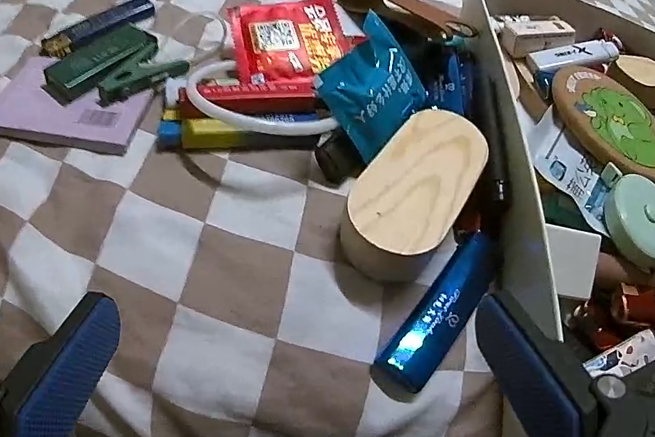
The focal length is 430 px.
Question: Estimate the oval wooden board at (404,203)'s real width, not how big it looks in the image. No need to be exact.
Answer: 4 cm

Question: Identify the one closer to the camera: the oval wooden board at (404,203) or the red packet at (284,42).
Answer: the oval wooden board

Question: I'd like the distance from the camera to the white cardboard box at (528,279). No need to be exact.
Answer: 15 cm

